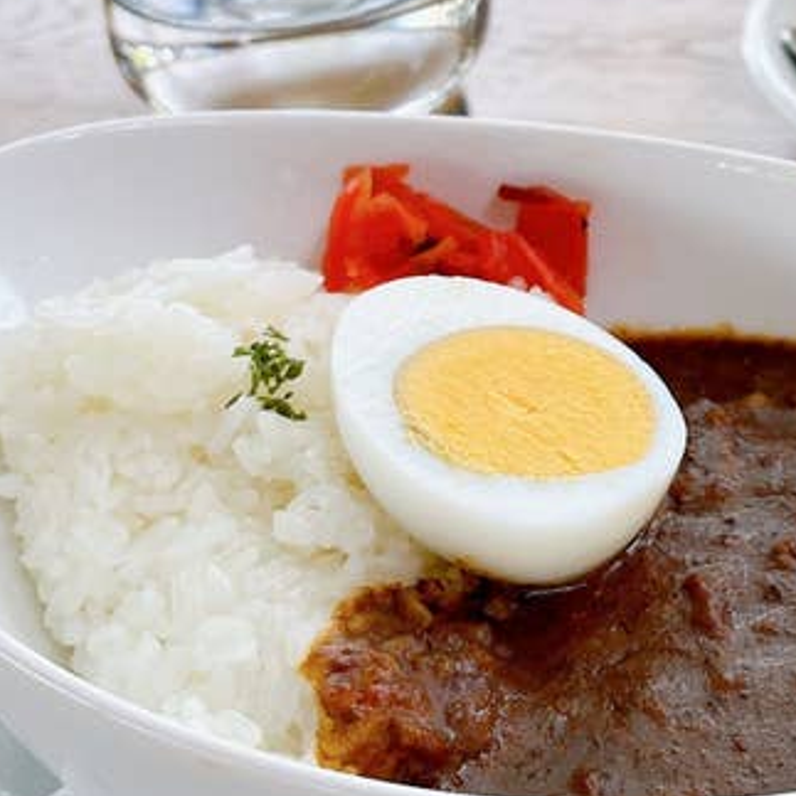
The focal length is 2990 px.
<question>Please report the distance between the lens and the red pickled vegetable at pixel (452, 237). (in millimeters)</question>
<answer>489 millimeters.</answer>
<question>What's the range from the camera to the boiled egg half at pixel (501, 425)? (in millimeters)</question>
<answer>458 millimeters.</answer>
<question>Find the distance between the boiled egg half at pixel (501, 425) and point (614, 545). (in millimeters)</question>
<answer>26 millimeters.</answer>
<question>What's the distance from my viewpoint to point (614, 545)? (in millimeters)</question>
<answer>448 millimeters.</answer>
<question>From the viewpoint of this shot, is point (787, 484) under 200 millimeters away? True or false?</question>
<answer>False.</answer>
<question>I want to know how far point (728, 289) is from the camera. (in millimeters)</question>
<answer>493 millimeters.</answer>
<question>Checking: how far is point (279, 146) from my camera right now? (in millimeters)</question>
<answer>502 millimeters.</answer>
